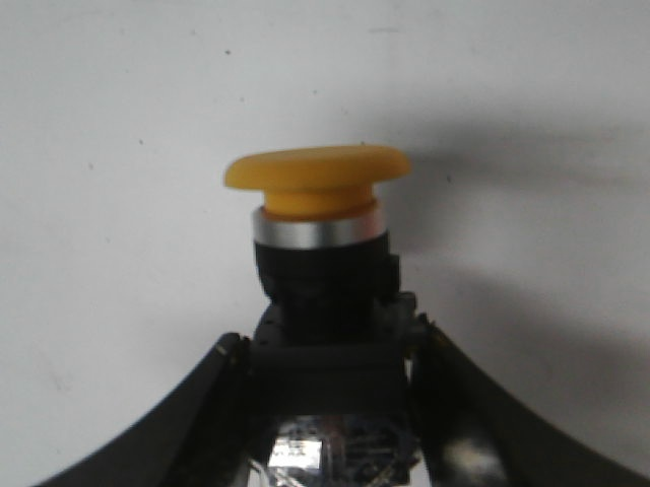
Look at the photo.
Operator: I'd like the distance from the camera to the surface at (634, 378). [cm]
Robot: 15.9
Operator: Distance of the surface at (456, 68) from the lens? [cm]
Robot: 15.7
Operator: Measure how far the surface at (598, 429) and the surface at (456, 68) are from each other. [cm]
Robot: 12.5
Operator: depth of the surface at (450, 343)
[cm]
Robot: 10.2
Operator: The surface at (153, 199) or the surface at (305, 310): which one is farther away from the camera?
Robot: surface at (153, 199)
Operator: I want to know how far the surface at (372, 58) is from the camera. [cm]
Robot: 16.1
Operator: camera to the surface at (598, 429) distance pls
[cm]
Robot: 16.3
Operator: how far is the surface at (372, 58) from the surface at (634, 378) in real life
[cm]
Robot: 13.1
